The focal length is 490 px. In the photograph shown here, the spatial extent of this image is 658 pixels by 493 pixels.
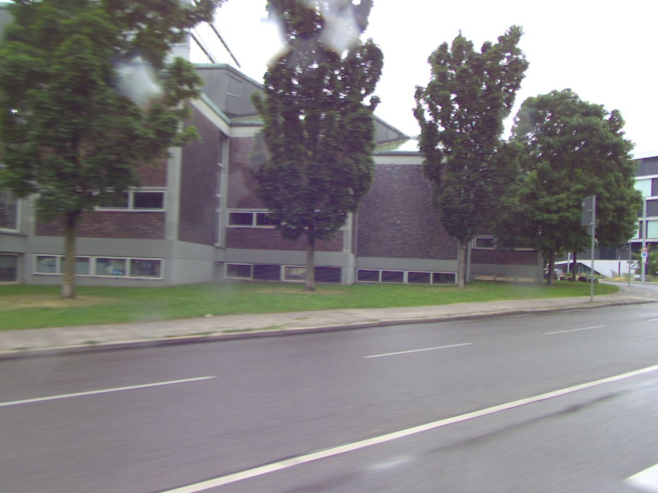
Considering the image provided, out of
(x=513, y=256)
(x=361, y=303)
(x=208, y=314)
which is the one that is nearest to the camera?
(x=208, y=314)

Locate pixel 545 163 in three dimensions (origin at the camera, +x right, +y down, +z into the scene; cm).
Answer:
(1587, -586, 3772)

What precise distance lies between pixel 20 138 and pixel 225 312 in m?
7.74

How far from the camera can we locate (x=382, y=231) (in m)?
34.2

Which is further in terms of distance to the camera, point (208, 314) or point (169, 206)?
point (169, 206)

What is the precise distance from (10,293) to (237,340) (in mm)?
10185

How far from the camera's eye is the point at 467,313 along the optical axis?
15.9m

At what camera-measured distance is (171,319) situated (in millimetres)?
12164

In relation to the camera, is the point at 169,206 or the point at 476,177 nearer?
the point at 169,206

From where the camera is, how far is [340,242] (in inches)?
1074

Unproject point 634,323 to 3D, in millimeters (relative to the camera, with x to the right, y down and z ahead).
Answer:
(8119, 1975, 13746)

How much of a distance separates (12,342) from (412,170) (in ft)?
94.2

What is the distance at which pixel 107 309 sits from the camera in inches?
501

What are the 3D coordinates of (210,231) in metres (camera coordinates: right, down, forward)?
(-6.27, -0.75, 25.62)

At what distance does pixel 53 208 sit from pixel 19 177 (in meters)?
1.40

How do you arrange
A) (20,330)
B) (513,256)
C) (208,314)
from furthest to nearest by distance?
(513,256), (208,314), (20,330)

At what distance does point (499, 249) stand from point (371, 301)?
26410 mm

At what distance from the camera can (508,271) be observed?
132 ft

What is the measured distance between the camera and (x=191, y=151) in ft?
74.5

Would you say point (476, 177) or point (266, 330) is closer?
point (266, 330)

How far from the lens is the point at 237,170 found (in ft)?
91.8

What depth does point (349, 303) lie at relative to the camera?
1623 cm

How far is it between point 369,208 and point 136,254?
17624 mm
